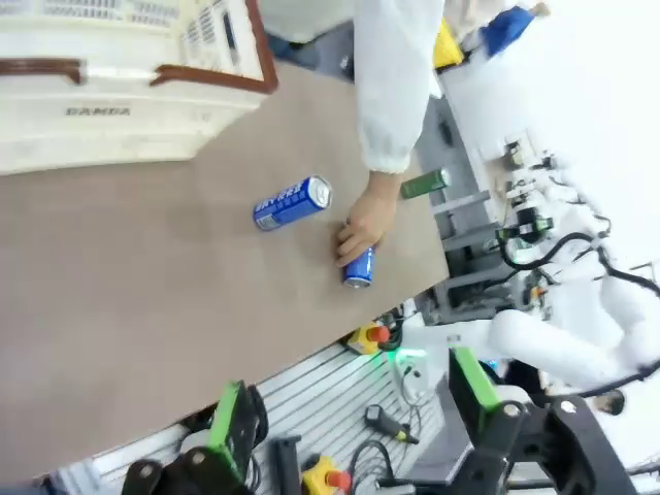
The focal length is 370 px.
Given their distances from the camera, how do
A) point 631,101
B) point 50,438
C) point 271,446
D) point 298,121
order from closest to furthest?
point 50,438 → point 271,446 → point 298,121 → point 631,101

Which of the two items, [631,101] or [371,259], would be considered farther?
[631,101]

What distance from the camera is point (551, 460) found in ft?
0.281

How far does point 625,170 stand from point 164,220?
427.0cm

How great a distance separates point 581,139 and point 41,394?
448.6 centimetres

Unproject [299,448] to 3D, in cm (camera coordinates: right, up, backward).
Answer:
(-6.6, -40.5, -71.0)

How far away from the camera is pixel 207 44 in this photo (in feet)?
1.510

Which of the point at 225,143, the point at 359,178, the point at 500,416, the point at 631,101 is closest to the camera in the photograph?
the point at 500,416

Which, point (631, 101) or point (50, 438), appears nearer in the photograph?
point (50, 438)

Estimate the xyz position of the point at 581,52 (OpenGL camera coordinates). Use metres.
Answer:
(2.670, 2.161, -2.934)

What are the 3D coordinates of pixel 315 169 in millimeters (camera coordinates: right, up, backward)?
(-33, 173, -750)

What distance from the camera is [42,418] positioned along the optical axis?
295 mm

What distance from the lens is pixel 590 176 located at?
10.958 feet

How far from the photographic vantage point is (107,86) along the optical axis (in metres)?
0.268

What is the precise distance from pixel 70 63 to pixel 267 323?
1.505ft

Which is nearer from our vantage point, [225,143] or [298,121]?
[225,143]

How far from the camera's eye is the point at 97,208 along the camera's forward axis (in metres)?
0.407

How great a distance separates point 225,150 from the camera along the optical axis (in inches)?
23.05

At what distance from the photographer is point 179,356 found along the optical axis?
0.454 metres

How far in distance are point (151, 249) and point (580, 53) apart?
437.9cm

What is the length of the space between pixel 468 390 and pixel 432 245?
1023mm

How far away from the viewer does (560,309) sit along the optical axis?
2.509 metres

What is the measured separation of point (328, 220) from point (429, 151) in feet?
11.071
